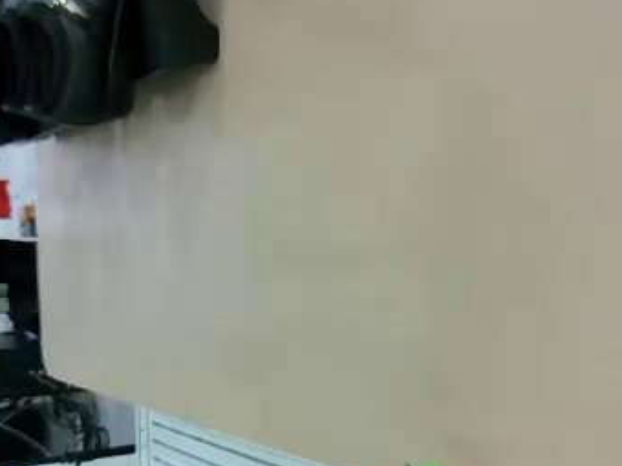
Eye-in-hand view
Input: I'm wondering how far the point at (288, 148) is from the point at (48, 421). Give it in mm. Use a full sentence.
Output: A string stretched from the point at (48, 421) to the point at (288, 148) would measure 3348 millimeters.
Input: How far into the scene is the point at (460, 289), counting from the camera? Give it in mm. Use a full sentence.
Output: The z-distance from the camera to the point at (460, 289) is 446 millimeters.
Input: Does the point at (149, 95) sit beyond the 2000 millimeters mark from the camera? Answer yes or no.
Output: no
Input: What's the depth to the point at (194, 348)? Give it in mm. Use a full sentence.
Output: In camera coordinates, the point at (194, 348) has a depth of 687 millimeters.
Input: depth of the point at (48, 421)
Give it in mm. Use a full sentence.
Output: Along the camera's viewing axis, the point at (48, 421) is 3388 millimeters out.
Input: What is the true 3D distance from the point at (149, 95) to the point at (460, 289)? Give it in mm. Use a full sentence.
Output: A string stretched from the point at (149, 95) to the point at (460, 289) would measure 480 millimeters.
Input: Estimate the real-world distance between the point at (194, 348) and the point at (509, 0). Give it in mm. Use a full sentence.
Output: The direct distance between the point at (194, 348) and the point at (509, 0) works out to 467 millimeters.
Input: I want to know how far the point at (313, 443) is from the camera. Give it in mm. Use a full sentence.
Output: Relative to the camera, the point at (313, 443) sits at a depth of 547 millimeters.
